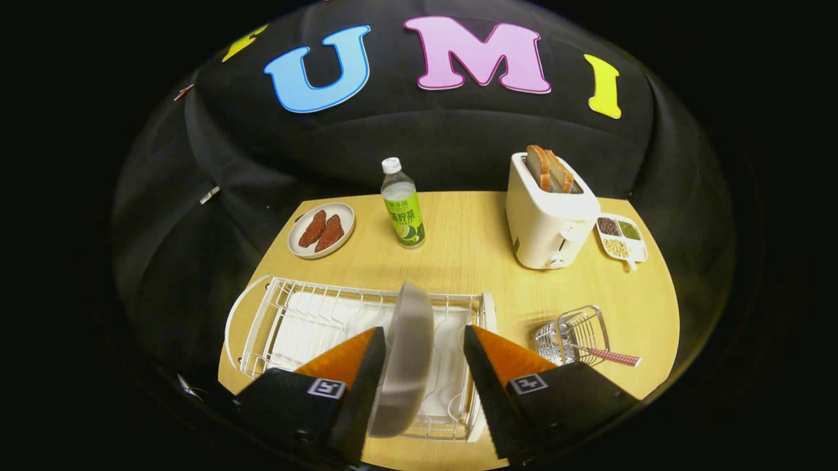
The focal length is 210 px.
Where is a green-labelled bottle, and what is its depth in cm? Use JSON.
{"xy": [402, 207], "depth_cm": 35.5}
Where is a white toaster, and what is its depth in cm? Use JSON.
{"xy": [548, 218], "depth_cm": 26.4}
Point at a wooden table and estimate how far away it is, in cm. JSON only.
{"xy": [471, 261], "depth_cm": 41.0}
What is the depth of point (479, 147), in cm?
49.8
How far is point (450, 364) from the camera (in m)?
0.263
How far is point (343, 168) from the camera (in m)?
0.562
